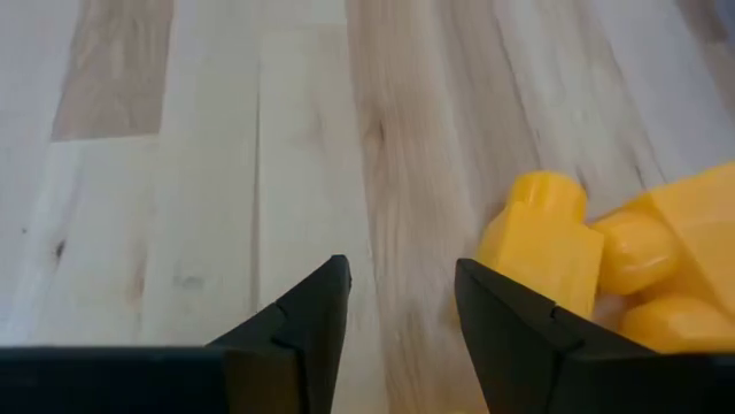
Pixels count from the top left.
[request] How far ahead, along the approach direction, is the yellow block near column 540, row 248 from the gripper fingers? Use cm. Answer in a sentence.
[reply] The gripper's remaining advance to be level with the yellow block near column 540, row 248 is 0.7 centimetres.
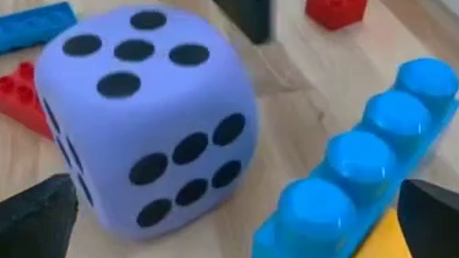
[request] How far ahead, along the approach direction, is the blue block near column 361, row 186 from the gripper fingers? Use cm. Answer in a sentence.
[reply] The gripper's remaining advance to be level with the blue block near column 361, row 186 is 5.5 centimetres.
